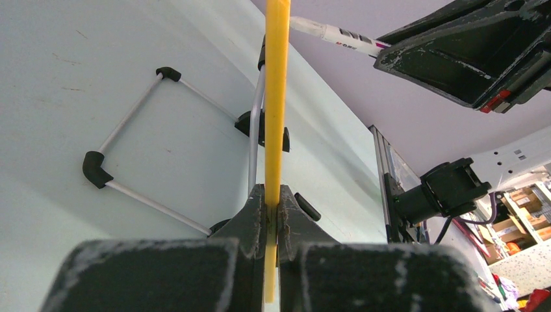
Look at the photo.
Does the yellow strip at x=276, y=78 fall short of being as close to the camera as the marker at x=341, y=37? no
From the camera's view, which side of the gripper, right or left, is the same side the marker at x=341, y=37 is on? right
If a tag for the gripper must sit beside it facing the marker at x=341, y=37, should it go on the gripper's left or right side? right
